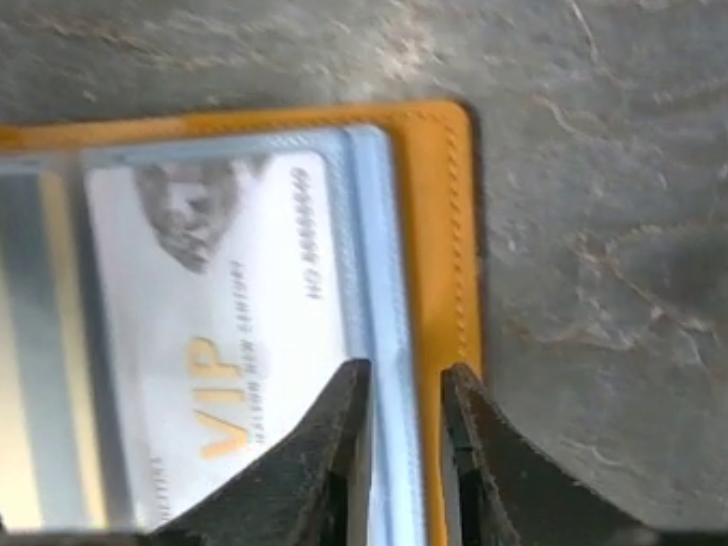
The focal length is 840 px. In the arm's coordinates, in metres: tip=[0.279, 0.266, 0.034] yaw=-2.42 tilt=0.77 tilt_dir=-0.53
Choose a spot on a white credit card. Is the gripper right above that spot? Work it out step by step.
White credit card: pixel (215, 256)
Where the gripper would land: (430, 357)
Error right in the picture ~ -0.045 m
Error up in the picture ~ 0.020 m
Picture right, in the arm's axes = (cos(yaw), sin(yaw)) = (cos(-2.42), sin(-2.42)) = (-0.751, -0.661)
Picture up, in the arm's axes = (-sin(yaw), cos(yaw)) = (0.661, -0.751)
Move = error right * picture right + error up * picture up = -0.045 * (-0.751, -0.661) + 0.020 * (0.661, -0.751) = (0.047, 0.015) m
New position = tip + move = (0.279, 0.266) + (0.047, 0.015) = (0.326, 0.281) m
Length of the move = sqrt(0.047**2 + 0.015**2) = 0.049 m
Lined up (within 0.02 m)? 0.049 >= 0.02, so no
